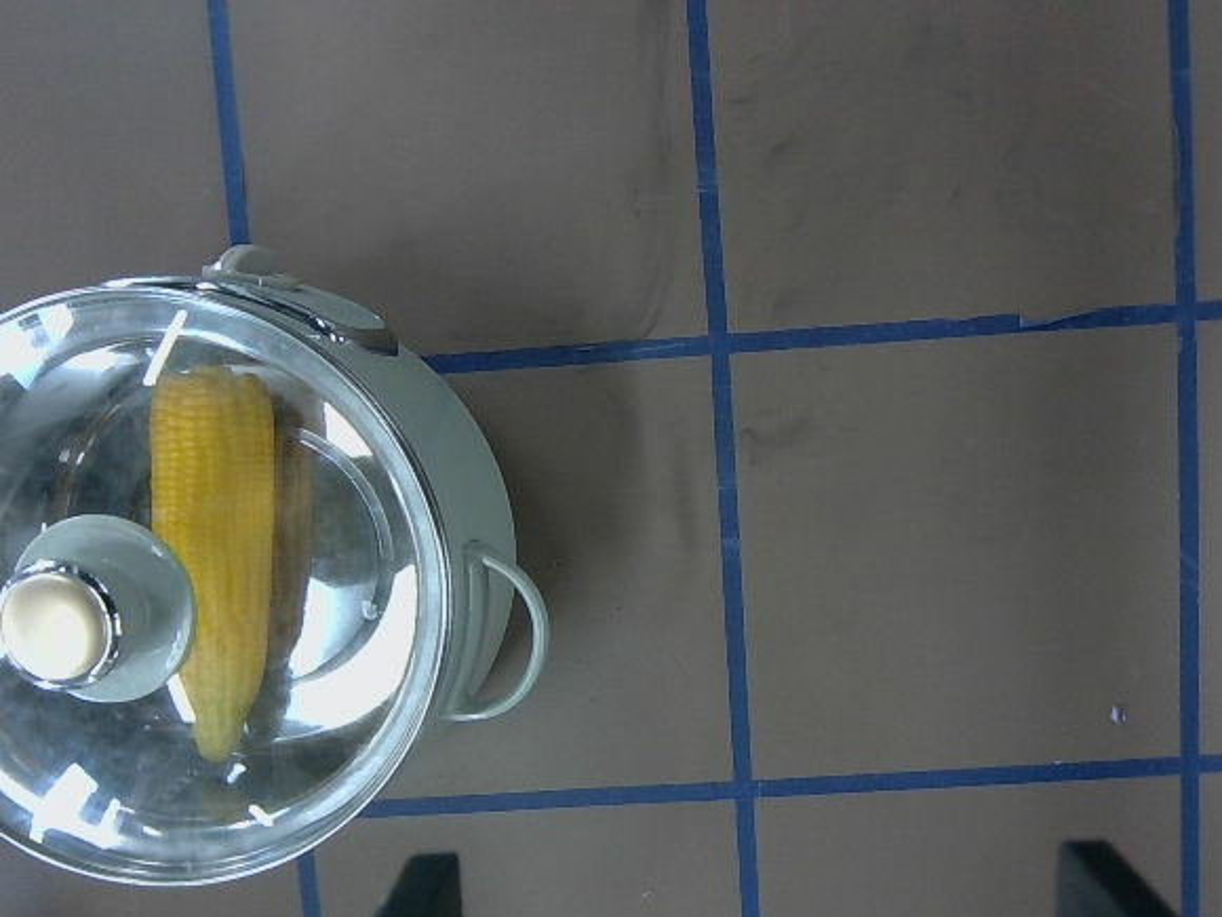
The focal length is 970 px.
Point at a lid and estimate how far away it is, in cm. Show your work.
Location: (222, 557)
Edge pixels: (224, 285), (224, 878)
Apparent size = 878 − 285 = 593 px
Physical size ≈ 24.4 cm
Distance = focal length × physical size ÷ apparent size = 970 × 24.4 ÷ 593 = 39.9 cm
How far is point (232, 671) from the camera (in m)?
0.409
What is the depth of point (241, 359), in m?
0.394
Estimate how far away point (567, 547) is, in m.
0.514
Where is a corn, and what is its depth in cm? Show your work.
Location: (213, 454)
Edge pixels: (212, 367), (212, 759)
Apparent size = 759 − 367 = 392 px
Physical size ≈ 16.6 cm
Distance = focal length × physical size ÷ apparent size = 970 × 16.6 ÷ 392 = 41.1 cm
